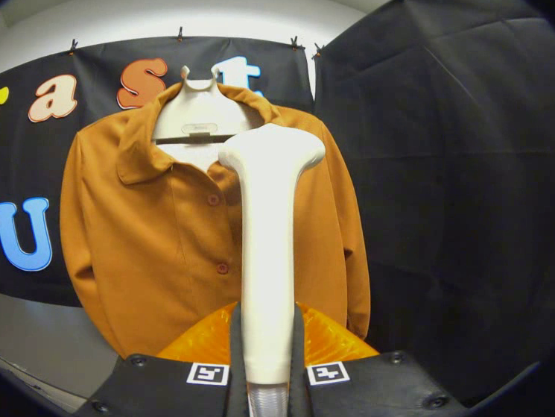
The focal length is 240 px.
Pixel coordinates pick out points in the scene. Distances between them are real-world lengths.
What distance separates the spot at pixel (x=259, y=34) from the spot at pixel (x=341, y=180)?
46.3 inches.
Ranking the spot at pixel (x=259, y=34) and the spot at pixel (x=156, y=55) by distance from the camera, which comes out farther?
The spot at pixel (x=259, y=34).
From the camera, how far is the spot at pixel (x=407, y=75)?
23.7 inches.
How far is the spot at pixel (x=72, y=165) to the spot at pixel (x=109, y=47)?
36.0 inches.
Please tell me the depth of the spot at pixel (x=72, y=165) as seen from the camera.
9.9 inches.
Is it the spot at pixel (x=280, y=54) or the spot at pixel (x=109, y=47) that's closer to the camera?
The spot at pixel (x=109, y=47).
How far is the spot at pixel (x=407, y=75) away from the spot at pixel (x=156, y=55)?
38.6 inches.
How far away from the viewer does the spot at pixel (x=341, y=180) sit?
14.8 inches.
